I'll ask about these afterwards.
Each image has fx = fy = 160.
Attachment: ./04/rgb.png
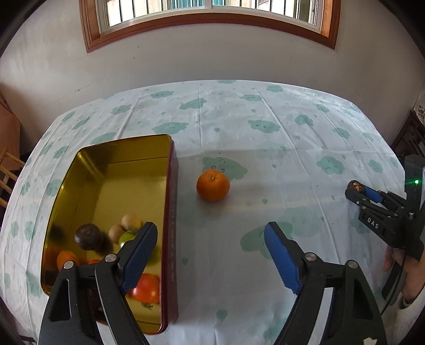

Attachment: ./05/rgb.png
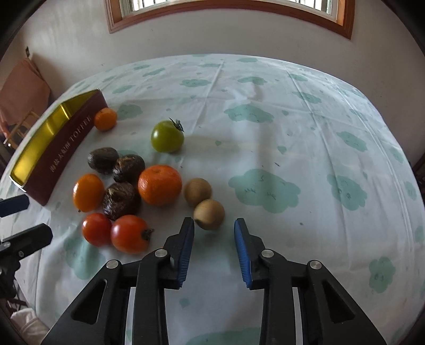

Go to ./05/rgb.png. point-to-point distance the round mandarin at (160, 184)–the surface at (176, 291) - 8.7cm
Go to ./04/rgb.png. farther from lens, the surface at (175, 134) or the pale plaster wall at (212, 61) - the pale plaster wall at (212, 61)
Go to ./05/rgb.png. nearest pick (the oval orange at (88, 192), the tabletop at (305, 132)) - the oval orange
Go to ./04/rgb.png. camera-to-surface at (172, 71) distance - 78.0cm
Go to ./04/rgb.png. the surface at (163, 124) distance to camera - 31.1cm
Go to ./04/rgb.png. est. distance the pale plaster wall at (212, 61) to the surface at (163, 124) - 70.7cm
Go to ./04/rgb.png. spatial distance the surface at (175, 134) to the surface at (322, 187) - 27.1cm
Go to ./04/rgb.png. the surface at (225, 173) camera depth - 23.6cm
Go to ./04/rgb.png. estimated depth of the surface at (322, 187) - 21.9cm
